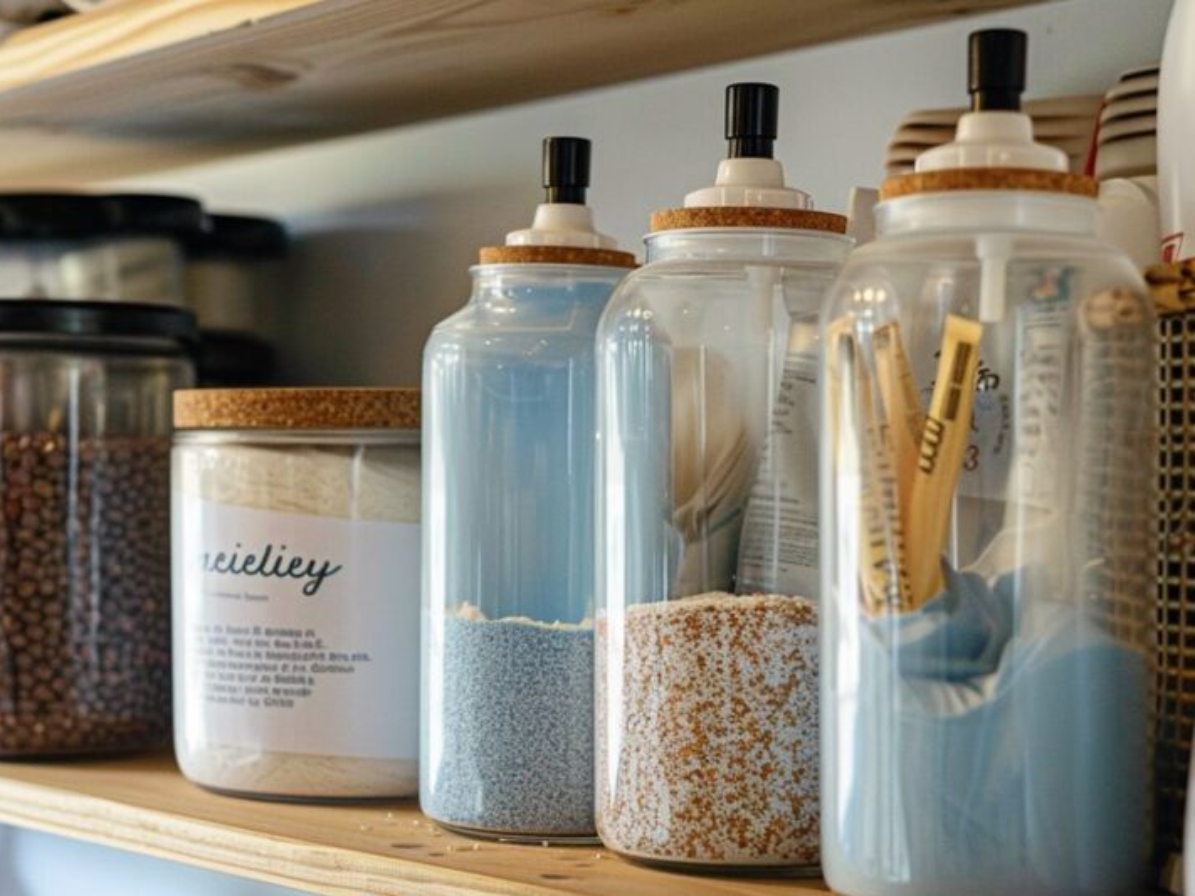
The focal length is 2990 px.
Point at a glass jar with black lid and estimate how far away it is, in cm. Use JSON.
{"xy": [47, 525], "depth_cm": 116.9}
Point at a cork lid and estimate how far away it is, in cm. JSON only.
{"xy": [294, 409], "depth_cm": 105.5}
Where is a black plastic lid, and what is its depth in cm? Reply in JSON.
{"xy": [56, 216], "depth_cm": 125.0}
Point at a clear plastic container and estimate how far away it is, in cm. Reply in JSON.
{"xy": [987, 540], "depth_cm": 86.3}
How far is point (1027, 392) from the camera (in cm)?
86.3
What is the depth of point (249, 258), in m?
1.344
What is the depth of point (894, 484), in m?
0.865
